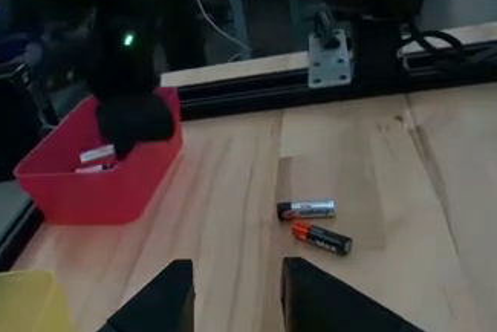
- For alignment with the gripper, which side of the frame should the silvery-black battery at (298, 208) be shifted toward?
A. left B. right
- A.
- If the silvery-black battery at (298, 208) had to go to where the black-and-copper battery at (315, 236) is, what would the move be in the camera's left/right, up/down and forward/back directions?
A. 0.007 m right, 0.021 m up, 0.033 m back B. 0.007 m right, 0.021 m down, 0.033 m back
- B.
